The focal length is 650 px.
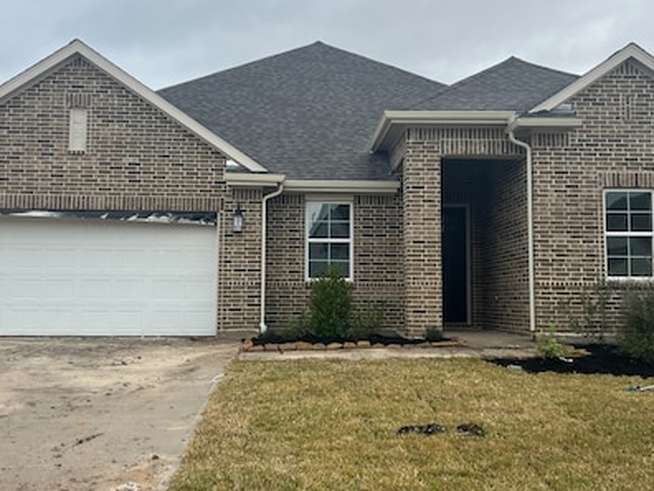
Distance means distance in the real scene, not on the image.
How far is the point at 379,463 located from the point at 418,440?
2.35ft

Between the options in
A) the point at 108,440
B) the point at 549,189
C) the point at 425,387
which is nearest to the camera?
the point at 108,440

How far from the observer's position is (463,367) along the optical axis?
29.1ft

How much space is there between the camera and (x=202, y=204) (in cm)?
1233

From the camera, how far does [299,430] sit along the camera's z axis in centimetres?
562

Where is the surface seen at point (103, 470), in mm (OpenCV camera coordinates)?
(-1602, 1606, 4701)

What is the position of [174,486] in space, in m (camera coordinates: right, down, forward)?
(-0.99, 1.56, 4.25)

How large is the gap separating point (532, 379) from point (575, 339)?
321cm

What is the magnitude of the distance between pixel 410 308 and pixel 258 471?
739 centimetres

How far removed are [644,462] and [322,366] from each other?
4.71 m

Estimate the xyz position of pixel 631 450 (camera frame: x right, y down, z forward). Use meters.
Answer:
(2.43, 1.63, 5.23)

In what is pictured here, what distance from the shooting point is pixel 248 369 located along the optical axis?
868 centimetres

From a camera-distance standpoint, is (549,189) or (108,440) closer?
(108,440)

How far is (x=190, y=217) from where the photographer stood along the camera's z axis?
40.4 ft

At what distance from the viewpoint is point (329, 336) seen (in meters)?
11.5

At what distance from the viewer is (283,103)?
16.5 m

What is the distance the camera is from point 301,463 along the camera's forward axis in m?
4.72

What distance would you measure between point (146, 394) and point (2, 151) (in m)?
7.19

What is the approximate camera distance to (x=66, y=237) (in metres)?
12.2

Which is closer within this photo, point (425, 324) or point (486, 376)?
point (486, 376)

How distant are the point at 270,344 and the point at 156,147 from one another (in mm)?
4419

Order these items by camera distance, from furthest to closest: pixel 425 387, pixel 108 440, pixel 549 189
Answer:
1. pixel 549 189
2. pixel 425 387
3. pixel 108 440

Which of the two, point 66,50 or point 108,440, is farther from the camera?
point 66,50
